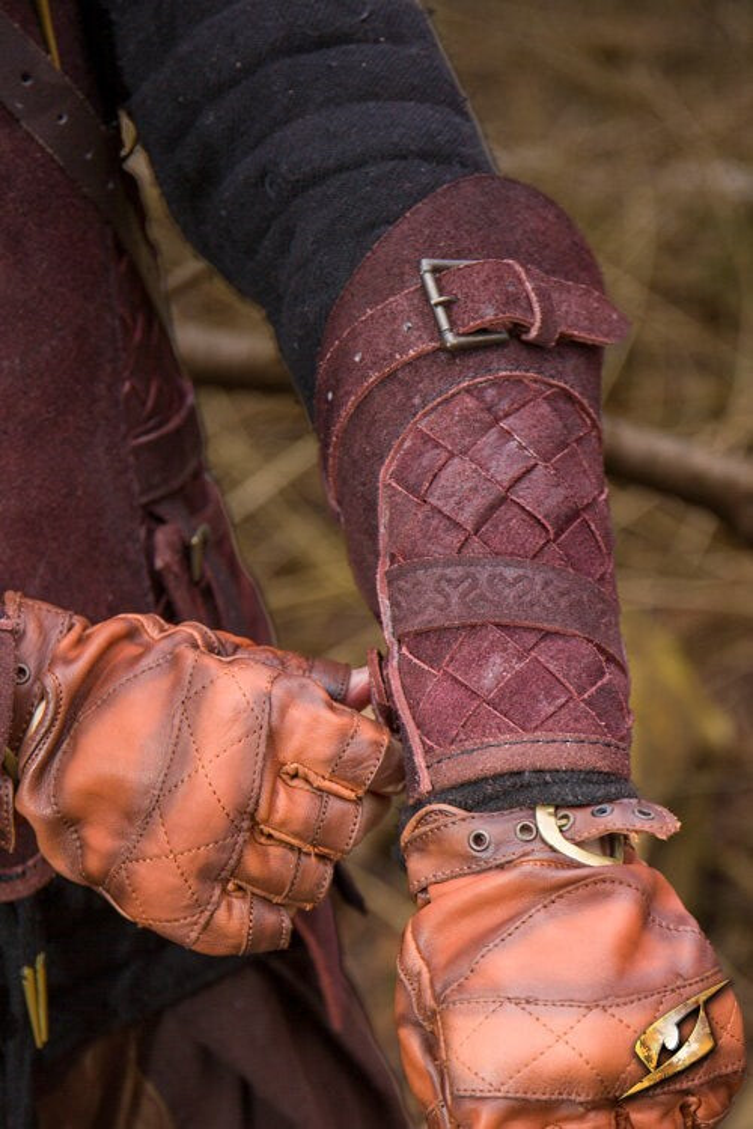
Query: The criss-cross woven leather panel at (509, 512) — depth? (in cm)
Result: 81.8 cm
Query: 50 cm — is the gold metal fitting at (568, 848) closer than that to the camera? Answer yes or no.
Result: No
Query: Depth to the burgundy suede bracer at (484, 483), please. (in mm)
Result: 819 mm
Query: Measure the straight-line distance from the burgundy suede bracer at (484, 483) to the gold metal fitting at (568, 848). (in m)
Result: 0.139 m
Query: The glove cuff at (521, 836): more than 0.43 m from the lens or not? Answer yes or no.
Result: Yes
